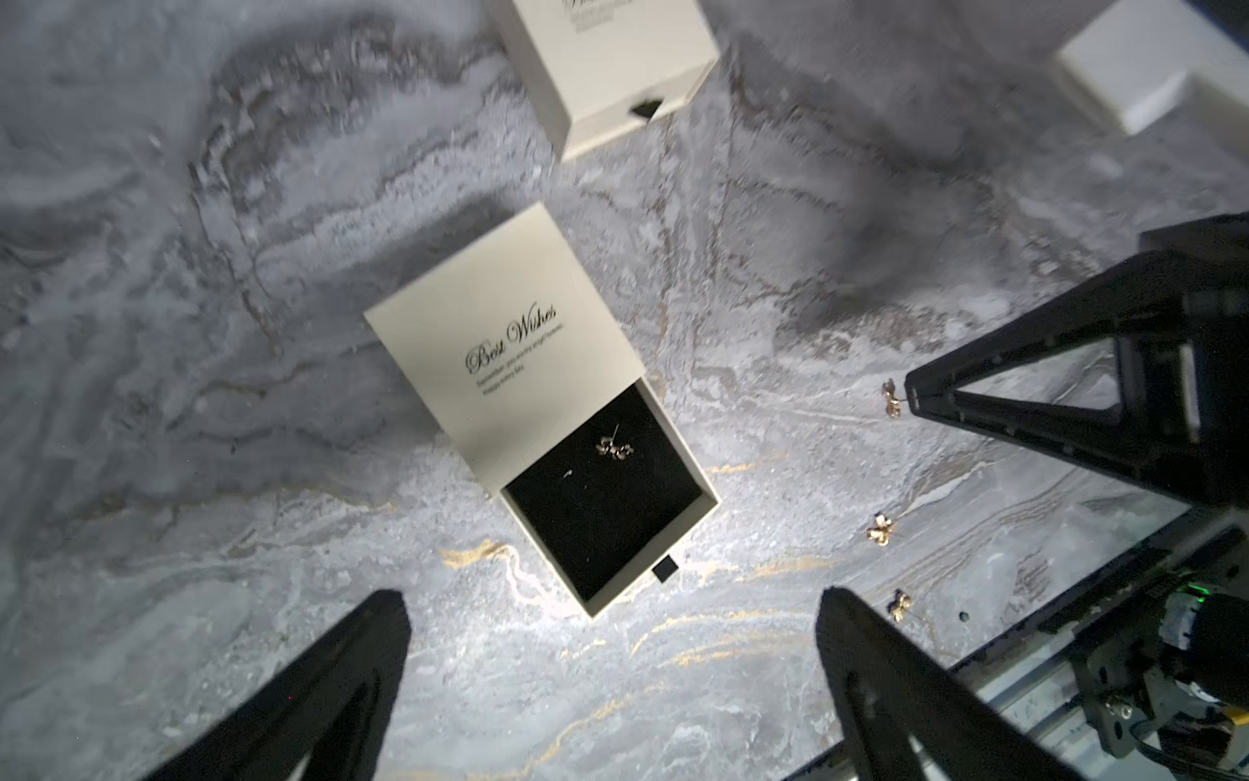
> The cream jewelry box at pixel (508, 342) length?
about 14.6 cm
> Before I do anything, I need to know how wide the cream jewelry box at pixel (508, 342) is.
about 7.7 cm
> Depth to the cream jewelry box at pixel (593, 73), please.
about 18.2 cm
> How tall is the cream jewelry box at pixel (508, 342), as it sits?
about 3.7 cm
